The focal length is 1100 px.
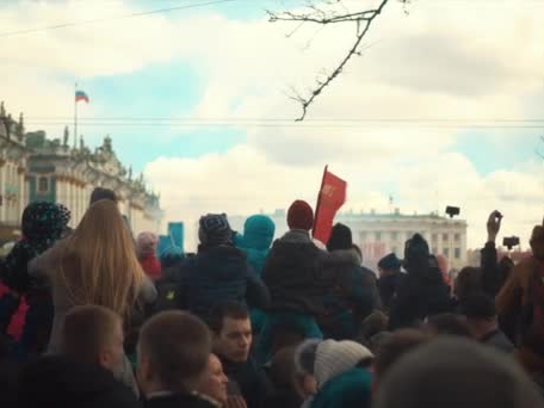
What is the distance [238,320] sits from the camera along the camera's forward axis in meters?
5.87

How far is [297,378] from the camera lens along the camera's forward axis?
4.84m

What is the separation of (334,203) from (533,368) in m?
5.60

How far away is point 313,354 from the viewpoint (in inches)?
187

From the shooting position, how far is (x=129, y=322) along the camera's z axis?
5.89 metres

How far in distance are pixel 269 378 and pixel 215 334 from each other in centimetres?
37

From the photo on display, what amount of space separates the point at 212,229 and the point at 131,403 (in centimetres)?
283

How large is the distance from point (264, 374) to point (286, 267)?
133 centimetres

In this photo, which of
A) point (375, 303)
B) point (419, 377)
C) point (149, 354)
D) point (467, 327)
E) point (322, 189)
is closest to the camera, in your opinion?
point (419, 377)

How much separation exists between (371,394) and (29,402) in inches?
46.9

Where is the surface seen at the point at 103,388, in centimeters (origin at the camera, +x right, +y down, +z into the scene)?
(-60, 65, 392)

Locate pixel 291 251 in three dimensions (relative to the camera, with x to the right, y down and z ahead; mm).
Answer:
(130, 312, 7308)

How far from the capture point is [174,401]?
3.80m

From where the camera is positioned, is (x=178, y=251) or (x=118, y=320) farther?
(x=178, y=251)

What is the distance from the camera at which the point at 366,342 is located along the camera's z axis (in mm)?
7547

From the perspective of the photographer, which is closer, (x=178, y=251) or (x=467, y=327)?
(x=467, y=327)

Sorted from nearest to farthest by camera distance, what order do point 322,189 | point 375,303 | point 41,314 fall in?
point 41,314
point 375,303
point 322,189

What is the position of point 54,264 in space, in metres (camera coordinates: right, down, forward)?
(-1.12, 0.31, 5.74)

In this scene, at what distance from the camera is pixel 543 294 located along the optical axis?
5502 millimetres

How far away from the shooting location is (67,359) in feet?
12.7

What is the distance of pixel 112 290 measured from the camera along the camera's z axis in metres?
5.67

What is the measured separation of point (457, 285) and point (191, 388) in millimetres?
4897
